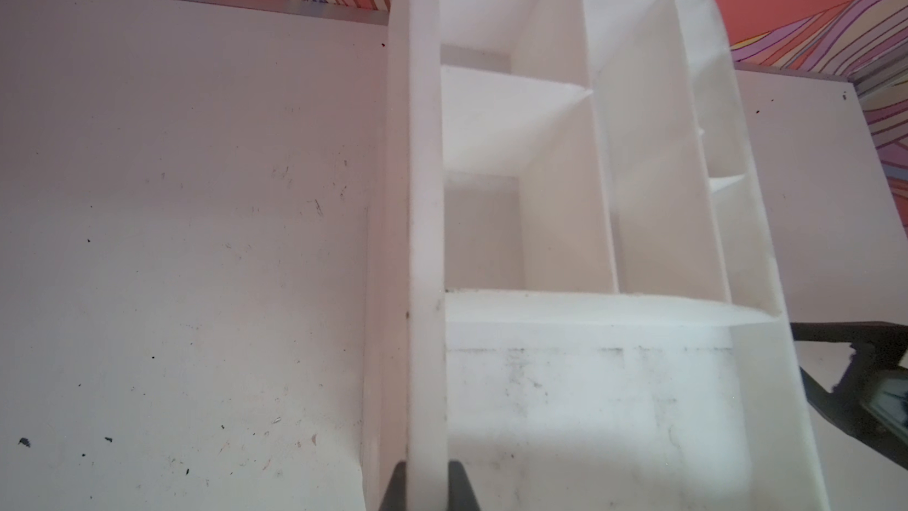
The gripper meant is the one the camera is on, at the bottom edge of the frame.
In the direction the gripper is pointing, how far off is the white compartmented organizer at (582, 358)? Write numbers in words.
Answer: Seven centimetres.
To get my fingers lined up with the white compartmented organizer, which way and how far do I move sideways? Write numbers in words.
Answer: Right by seven centimetres.
